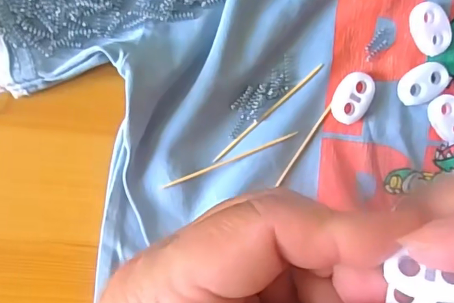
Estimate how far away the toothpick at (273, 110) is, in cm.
19.5
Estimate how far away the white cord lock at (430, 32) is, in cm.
19.3
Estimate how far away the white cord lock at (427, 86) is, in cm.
19.7
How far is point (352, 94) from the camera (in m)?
0.193
